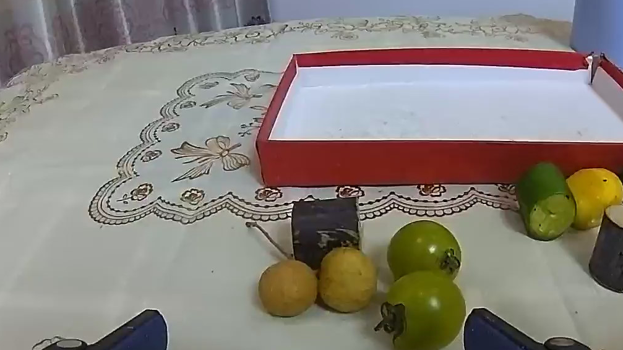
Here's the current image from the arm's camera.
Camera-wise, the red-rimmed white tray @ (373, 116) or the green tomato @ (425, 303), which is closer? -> The green tomato
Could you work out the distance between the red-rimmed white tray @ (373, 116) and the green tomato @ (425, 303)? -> 0.230 metres
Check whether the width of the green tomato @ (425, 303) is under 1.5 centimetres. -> No
